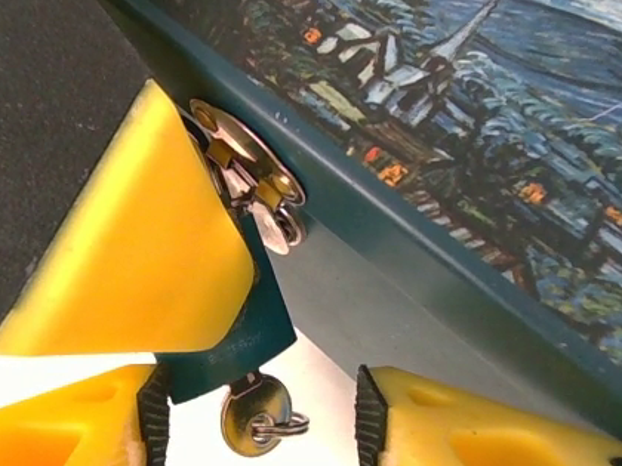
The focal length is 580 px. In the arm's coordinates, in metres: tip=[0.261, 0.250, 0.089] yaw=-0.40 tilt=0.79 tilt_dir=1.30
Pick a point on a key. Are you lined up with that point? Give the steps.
Key: pixel (255, 409)
Where the gripper would land if lowered straight down: (268, 393)
Gap right in the picture ≈ -0.002 m
Gap up in the picture ≈ -0.002 m
Picture right, in the arm's axes = (cos(yaw), sin(yaw)) = (cos(-0.40), sin(-0.40)) = (0.921, -0.389)
Picture up, in the arm's axes = (-sin(yaw), cos(yaw)) = (0.389, 0.921)
Move = gap right × picture right + gap up × picture up = -0.002 × (0.921, -0.389) + (-0.002) × (0.389, 0.921) = (-0.003, -0.001) m
Goal = tip + move = (0.261, 0.250) + (-0.003, -0.001) = (0.258, 0.249) m
Distance to move = √((-0.003)² + (-0.001)²) = 0.003 m
Lined up (within 0.02 m)? 0.003 < 0.02, so yes
